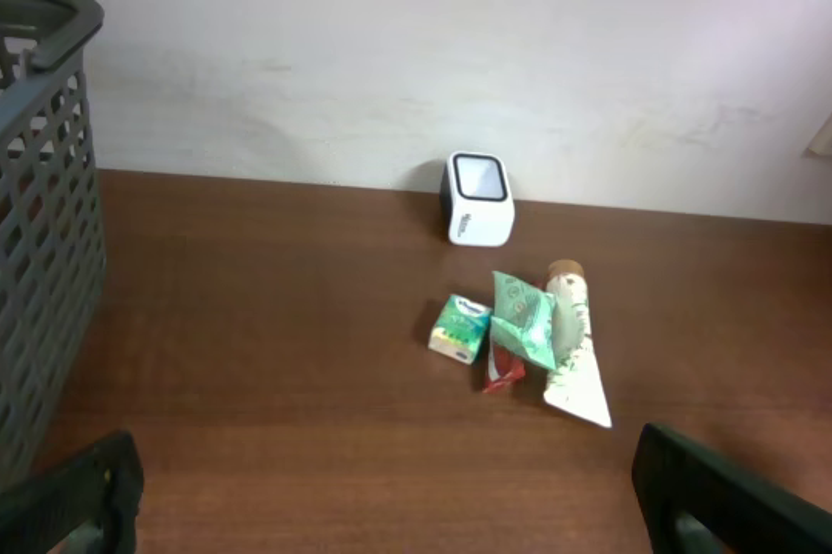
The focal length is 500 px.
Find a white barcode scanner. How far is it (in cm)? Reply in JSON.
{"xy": [476, 197], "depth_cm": 69.4}
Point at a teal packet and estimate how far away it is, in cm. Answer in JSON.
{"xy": [521, 333], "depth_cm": 50.5}
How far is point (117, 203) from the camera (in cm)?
66.6
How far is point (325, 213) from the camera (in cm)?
72.5
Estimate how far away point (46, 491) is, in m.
0.074
